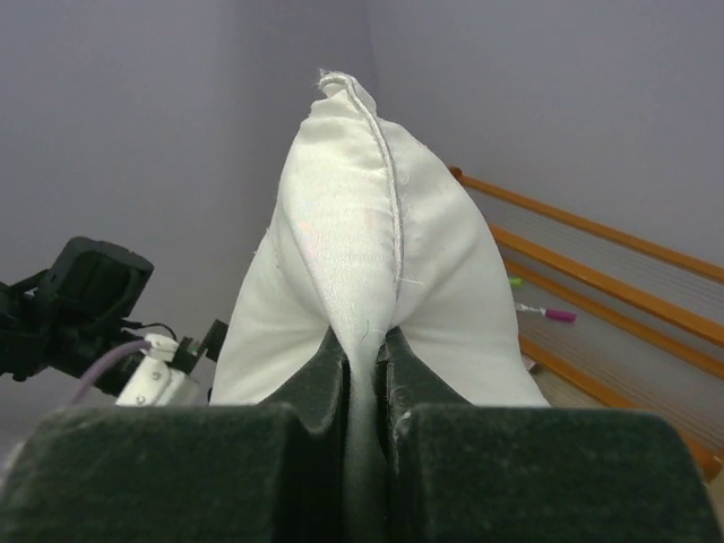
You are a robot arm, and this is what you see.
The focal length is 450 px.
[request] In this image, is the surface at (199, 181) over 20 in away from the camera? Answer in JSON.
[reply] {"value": true}
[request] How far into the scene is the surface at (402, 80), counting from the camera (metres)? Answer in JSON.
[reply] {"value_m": 0.778}
